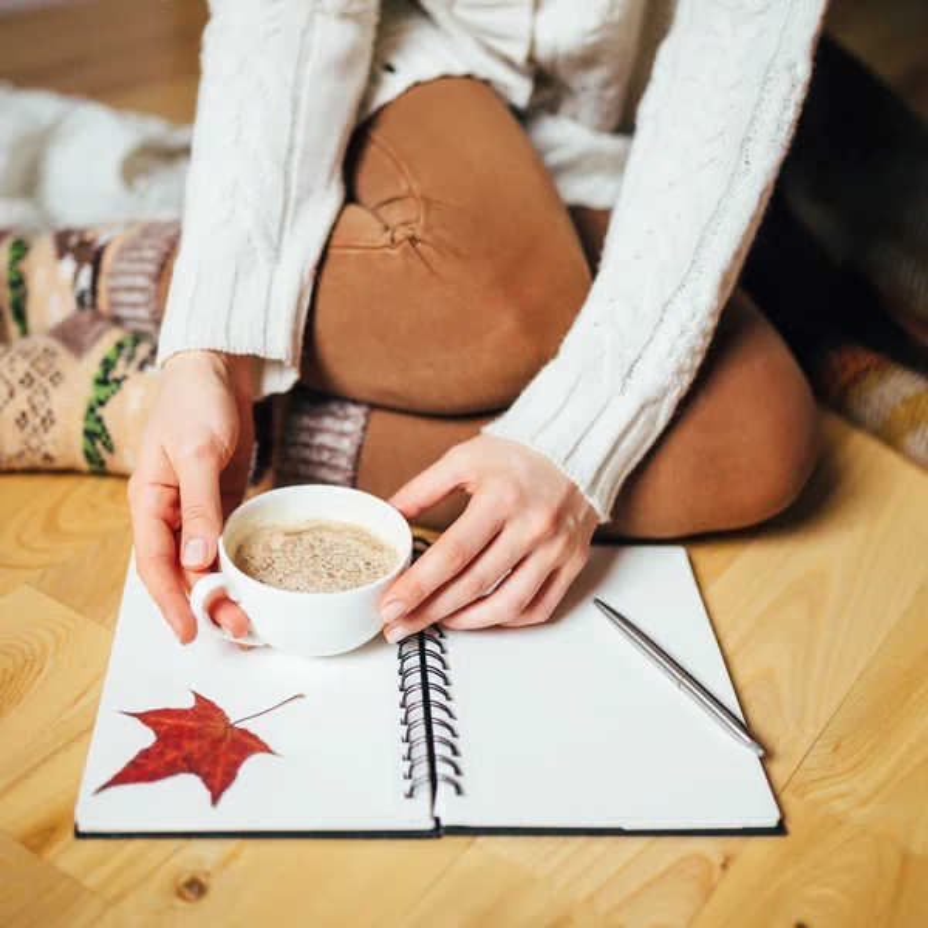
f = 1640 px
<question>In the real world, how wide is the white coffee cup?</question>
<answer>About 100mm across.</answer>
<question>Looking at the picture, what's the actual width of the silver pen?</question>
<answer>My estimate is 10mm.</answer>
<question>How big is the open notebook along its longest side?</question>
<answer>358mm end to end.</answer>
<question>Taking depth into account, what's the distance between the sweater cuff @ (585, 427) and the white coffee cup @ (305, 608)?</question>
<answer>My estimate is 220mm.</answer>
